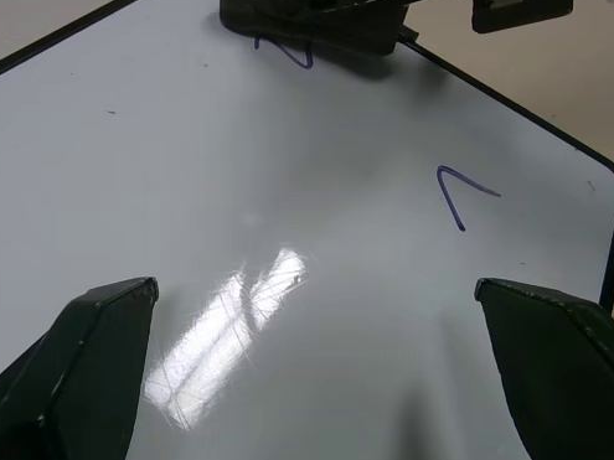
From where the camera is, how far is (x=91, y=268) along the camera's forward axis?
0.12 metres

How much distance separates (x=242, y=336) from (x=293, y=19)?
0.353 ft

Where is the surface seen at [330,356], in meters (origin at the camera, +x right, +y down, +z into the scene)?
(0.006, 0.031, 0.121)

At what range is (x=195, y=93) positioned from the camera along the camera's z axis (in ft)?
0.53

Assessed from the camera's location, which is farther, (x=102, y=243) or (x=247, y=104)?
(x=247, y=104)

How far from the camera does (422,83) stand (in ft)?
0.65

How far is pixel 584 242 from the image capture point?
0.565 feet

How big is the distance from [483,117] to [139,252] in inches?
5.60

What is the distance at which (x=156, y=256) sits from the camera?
0.404ft

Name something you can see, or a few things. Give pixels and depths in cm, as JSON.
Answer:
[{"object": "drawing", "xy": [287, 52], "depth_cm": 18.5}]

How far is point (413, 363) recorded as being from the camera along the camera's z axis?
125mm

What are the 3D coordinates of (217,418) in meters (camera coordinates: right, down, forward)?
(-0.020, 0.041, 0.104)

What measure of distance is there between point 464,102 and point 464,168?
0.114ft

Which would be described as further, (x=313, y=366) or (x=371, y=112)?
(x=371, y=112)

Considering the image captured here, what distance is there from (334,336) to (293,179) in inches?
2.06

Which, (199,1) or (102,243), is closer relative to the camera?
(102,243)

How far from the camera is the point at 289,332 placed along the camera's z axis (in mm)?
122

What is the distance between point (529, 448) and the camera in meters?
0.08
